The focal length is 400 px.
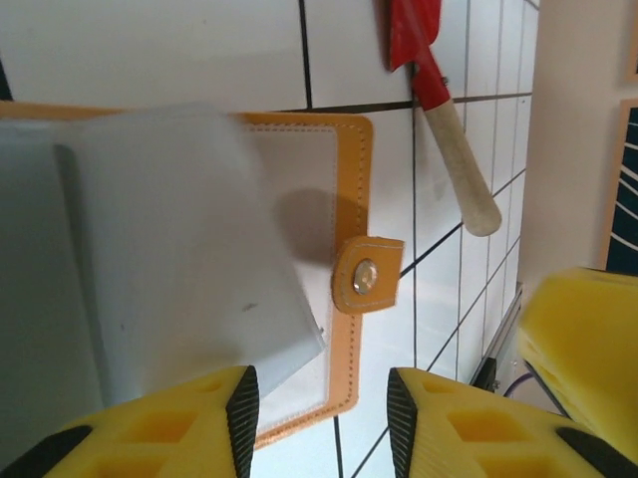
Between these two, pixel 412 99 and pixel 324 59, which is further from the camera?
pixel 412 99

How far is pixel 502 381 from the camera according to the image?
1.826ft

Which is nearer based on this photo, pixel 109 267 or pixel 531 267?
pixel 109 267

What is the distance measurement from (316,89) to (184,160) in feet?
0.27

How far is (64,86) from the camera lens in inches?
3.36

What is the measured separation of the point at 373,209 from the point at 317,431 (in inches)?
4.45

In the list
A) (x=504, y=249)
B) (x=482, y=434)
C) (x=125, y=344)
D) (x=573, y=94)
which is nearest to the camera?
(x=482, y=434)

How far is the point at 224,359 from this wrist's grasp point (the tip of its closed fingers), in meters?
0.03

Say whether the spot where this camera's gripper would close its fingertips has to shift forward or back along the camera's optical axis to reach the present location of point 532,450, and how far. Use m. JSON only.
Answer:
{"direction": "back", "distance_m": 0.036}

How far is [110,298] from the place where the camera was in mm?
89

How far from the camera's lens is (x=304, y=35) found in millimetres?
146

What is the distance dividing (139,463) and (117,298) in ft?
0.14

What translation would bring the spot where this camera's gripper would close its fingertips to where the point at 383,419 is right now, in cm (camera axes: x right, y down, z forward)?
(4.1, 8.0, 15.6)

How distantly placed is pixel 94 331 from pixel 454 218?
0.921 feet

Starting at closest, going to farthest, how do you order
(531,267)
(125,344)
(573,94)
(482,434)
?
(482,434)
(125,344)
(573,94)
(531,267)

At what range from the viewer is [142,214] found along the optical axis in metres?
0.09

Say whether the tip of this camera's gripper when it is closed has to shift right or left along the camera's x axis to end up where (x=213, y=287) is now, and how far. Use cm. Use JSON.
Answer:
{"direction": "left", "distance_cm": 2.8}

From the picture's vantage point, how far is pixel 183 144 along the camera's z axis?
9.2 cm

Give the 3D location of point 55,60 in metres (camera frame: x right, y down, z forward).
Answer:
(-0.056, -0.039, 0.083)

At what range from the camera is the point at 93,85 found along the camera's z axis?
3.54 inches

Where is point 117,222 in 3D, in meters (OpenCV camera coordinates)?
(-0.044, -0.004, 0.086)

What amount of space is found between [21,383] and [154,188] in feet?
0.15

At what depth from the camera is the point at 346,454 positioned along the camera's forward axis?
0.21 m

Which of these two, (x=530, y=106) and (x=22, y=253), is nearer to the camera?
(x=22, y=253)

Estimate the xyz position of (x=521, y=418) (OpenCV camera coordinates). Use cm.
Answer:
(3.4, 3.0, 6.6)

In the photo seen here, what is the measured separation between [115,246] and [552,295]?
10.5 centimetres

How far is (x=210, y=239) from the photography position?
9.8 cm
